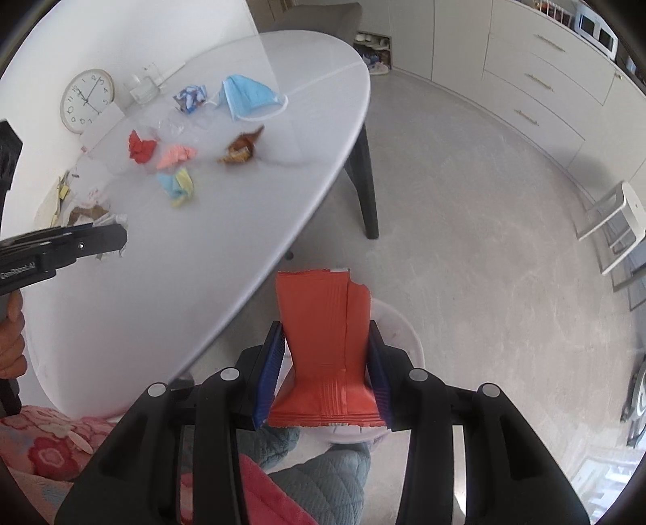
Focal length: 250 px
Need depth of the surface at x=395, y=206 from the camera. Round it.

Depth: 106 cm.

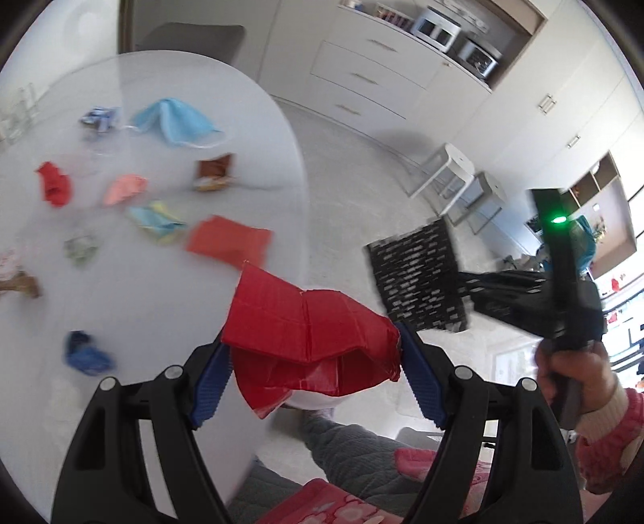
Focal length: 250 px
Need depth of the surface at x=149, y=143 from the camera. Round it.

Depth: 27 cm.

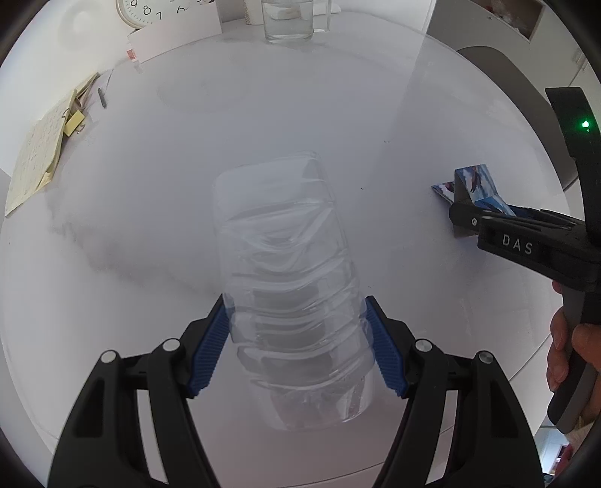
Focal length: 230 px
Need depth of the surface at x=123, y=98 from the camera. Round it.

Depth: 25 cm.

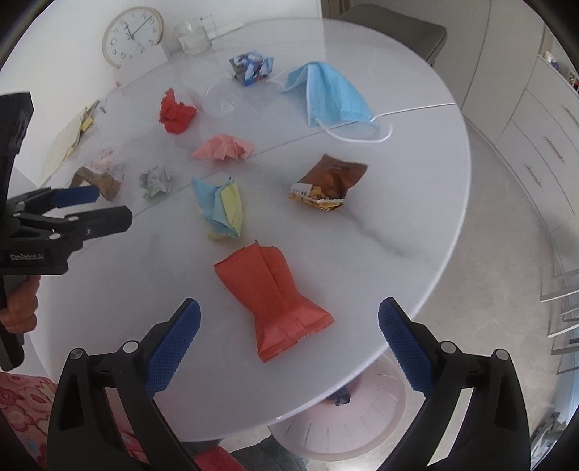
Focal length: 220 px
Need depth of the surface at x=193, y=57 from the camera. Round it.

Depth: 43 cm.

